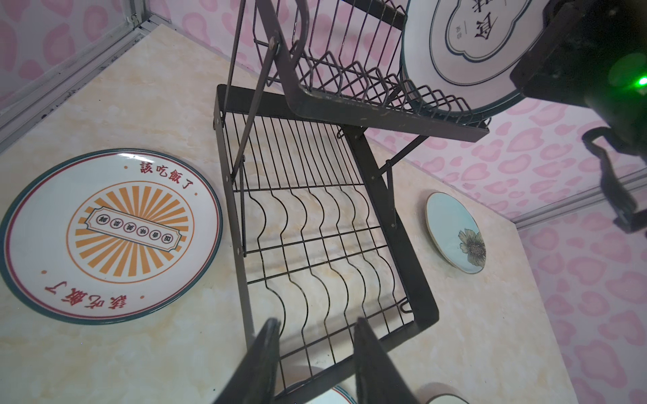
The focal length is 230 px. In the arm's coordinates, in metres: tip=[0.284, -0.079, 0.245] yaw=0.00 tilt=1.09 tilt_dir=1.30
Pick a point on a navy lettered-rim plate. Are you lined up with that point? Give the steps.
Navy lettered-rim plate: at (111, 229)
Spot straight below the gripper: (227, 343)
Gap right in the image ≈ -0.155 m
Gap up in the image ≈ 0.108 m
Image right, in the arm's axes = (cos(yaw), sin(yaw)) = (cos(0.00), sin(0.00)) = (1.000, 0.000)
Image up, in the arm's axes = (-sin(yaw), cos(yaw)) = (0.000, 1.000)
Move = gap right × image right + gap up × image up = -0.155 × (1.000, 0.000) + 0.108 × (0.000, 1.000) = (-0.155, 0.108) m
Target = tip + move = (0.284, -0.079) + (-0.155, 0.108) = (0.129, 0.029) m
Length of the move = √((-0.155)² + 0.108²) = 0.189 m
Lined up (within 0.02 m)? 0.189 ≥ 0.02, so no
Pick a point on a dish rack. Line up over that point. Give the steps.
Dish rack: at (329, 267)
Spot straight below the gripper: (227, 343)
Gap right in the image ≈ 0.137 m
Gap up in the image ≈ 0.103 m
Image right, in the arm's axes = (cos(yaw), sin(yaw)) = (cos(0.00), sin(0.00)) = (1.000, 0.000)
Image up, in the arm's axes = (-sin(yaw), cos(yaw)) = (0.000, 1.000)
Move = gap right × image right + gap up × image up = 0.137 × (1.000, 0.000) + 0.103 × (0.000, 1.000) = (0.137, 0.103) m
Target = tip + move = (0.284, -0.079) + (0.137, 0.103) = (0.421, 0.024) m
Length of the move = √(0.137² + 0.103²) = 0.171 m
Lined up already (within 0.02 m)? 0.171 ≥ 0.02, so no
